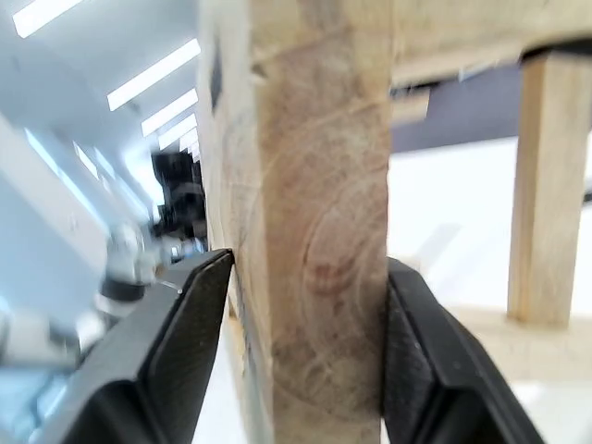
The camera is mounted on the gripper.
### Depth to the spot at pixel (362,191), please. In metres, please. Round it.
0.07 metres.

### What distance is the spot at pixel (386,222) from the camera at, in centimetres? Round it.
7 centimetres.

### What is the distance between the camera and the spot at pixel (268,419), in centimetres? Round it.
7 centimetres.

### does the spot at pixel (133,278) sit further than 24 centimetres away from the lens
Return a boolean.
True

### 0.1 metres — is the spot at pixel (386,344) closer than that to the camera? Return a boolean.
True

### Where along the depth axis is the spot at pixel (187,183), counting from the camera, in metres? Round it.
0.30 metres.

